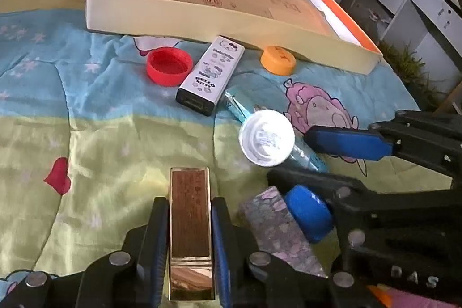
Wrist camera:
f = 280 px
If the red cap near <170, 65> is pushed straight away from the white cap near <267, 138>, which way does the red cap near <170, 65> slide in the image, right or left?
left
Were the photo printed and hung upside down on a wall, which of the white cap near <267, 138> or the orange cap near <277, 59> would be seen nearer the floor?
the orange cap
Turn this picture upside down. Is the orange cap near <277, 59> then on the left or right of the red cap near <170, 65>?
left
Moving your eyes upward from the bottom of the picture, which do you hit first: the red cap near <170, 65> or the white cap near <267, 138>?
the white cap
